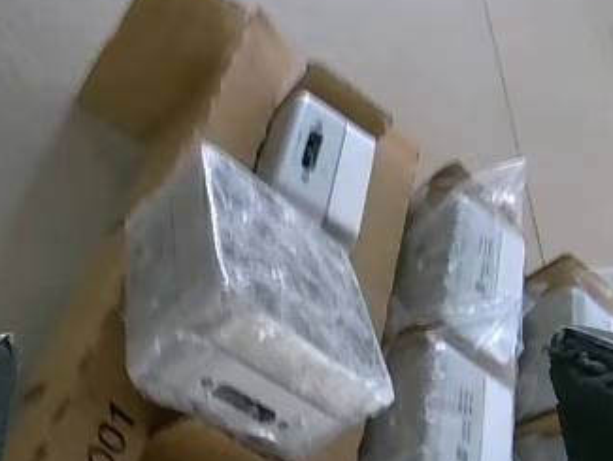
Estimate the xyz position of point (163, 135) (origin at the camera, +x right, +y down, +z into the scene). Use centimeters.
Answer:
(-3.7, -2.5, 19.4)

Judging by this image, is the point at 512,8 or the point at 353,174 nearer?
the point at 353,174

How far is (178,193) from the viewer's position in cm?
13.5

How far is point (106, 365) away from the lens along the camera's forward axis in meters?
0.13

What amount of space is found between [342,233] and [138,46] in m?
0.07

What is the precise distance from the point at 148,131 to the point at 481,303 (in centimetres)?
9.7

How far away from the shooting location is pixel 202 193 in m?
0.13

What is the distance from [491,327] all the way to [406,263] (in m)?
0.03

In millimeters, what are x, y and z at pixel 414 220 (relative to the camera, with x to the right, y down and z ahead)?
(27, -2, 198)

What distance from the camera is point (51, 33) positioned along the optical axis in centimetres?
20.7

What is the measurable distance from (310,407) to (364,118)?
9.3 cm

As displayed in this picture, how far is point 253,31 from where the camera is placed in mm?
191

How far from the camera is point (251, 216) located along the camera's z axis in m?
0.13

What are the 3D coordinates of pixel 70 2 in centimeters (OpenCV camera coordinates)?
(-6.9, -6.6, 21.7)

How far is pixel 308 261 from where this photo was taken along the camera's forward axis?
0.451 ft

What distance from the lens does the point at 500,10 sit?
0.39m

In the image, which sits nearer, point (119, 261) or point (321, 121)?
point (119, 261)

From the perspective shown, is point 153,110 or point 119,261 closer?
point 119,261

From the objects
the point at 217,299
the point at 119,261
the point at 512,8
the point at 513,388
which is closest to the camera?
the point at 217,299

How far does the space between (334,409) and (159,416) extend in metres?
0.03

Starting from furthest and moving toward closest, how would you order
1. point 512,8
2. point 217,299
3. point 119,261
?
point 512,8, point 119,261, point 217,299

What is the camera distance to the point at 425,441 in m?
0.15
